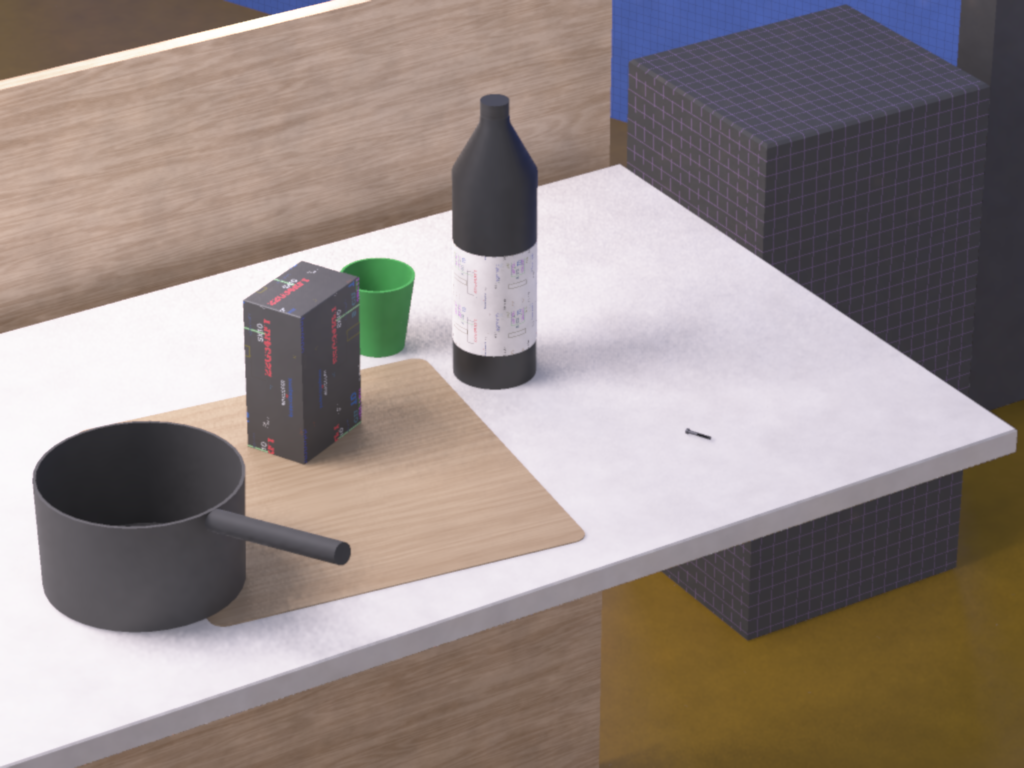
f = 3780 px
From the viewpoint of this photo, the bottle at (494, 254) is 3.85 m away.
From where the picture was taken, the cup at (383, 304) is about 3.95 m away.
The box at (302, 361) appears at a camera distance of 3.73 m.
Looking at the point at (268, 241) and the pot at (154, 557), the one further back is the point at (268, 241).
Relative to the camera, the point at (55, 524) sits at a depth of 3.50 m.
